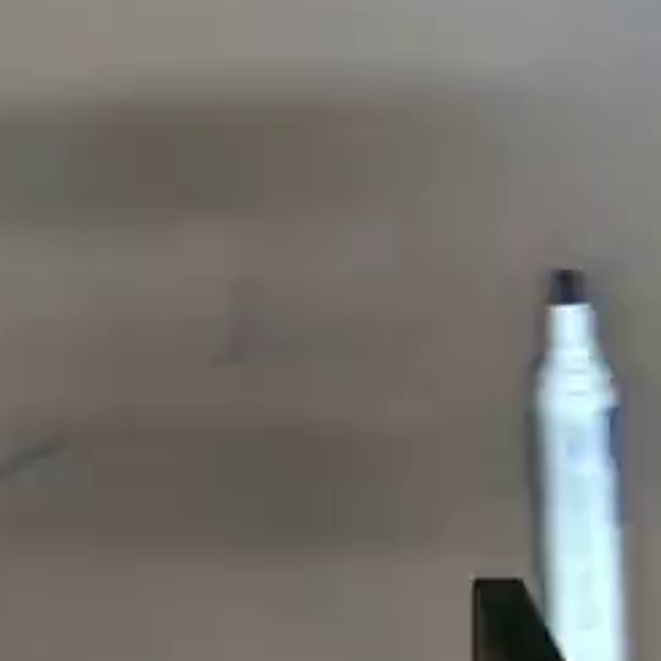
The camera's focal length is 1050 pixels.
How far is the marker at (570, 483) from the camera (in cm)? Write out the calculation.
True size ≈ 2.0 cm
Opposite edges: (529, 485), (618, 481)
Size in the image = sqrt((618 - 529)^2 + (485 - 481)^2) = 89 px
Distance from the camera = focal length * true size / size in the image = 1050 * 2.0 / 89 = 23.6 cm
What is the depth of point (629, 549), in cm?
24.2
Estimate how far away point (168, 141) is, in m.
0.243
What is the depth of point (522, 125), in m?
0.230
